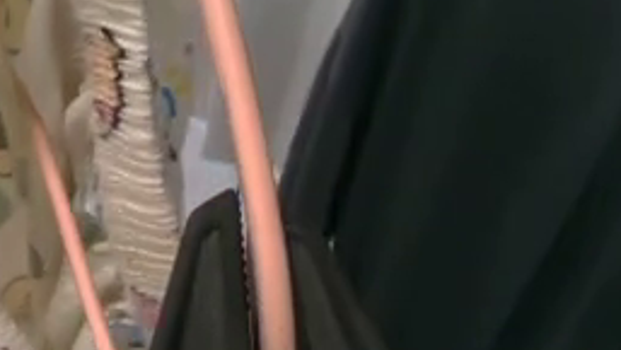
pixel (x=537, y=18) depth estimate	50 centimetres
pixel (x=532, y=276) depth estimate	66 centimetres
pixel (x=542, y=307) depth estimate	70 centimetres
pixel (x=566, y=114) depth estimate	55 centimetres
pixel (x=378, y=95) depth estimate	52 centimetres
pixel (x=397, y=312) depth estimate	66 centimetres
